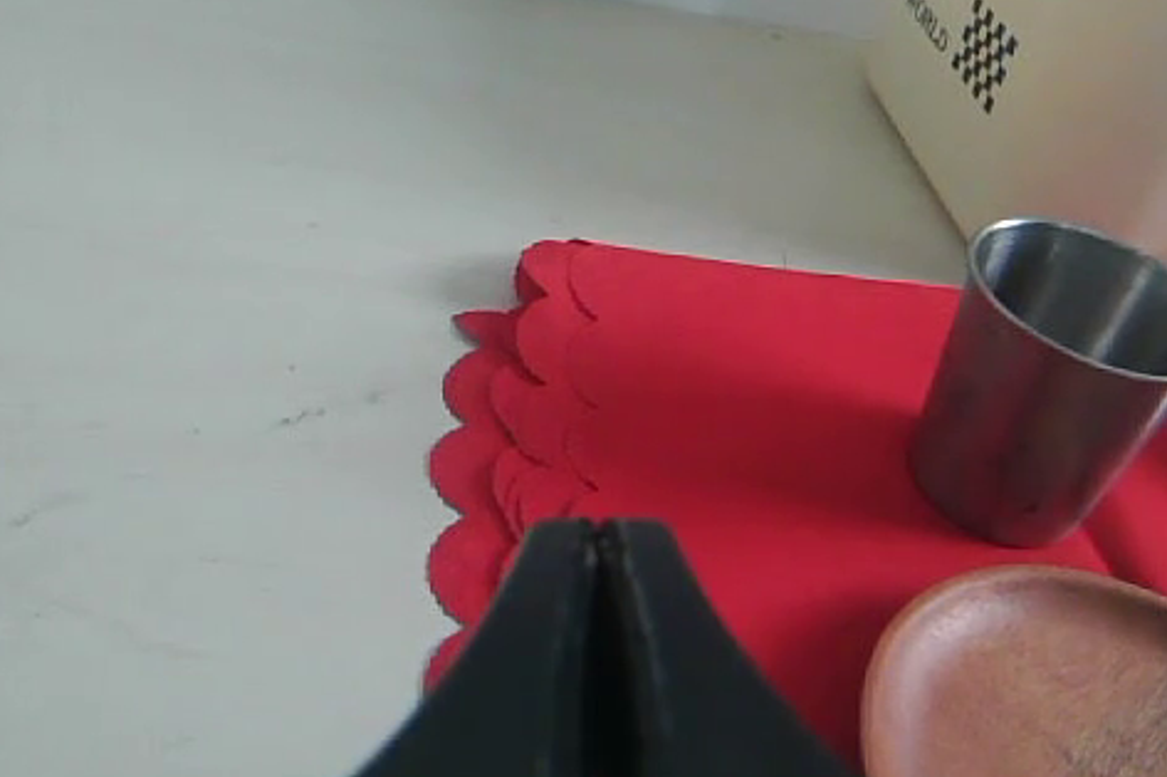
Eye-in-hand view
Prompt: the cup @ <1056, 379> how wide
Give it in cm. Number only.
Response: 6.5

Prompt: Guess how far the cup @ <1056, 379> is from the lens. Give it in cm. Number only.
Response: 33.0

